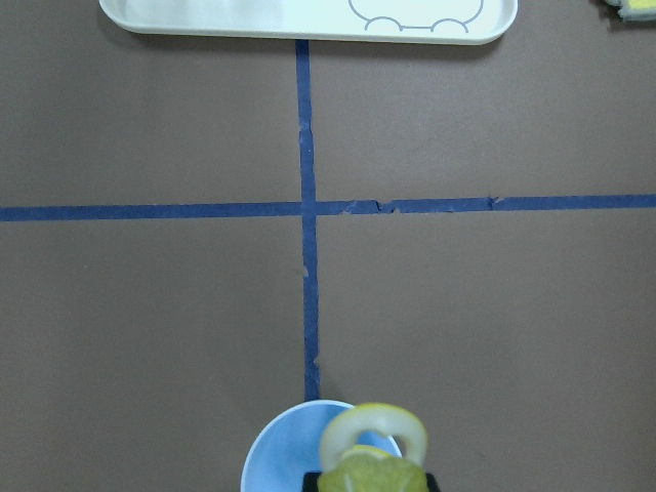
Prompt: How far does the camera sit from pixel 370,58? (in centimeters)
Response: 35 centimeters from the camera.

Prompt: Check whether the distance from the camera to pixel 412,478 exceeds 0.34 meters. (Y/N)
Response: N

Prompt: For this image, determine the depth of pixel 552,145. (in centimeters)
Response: Estimated at 34 centimeters.

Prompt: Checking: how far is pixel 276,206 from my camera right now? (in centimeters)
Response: Its depth is about 33 centimeters.

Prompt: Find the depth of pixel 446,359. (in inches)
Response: Its depth is about 12 inches.

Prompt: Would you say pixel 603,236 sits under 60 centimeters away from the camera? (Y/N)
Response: Y

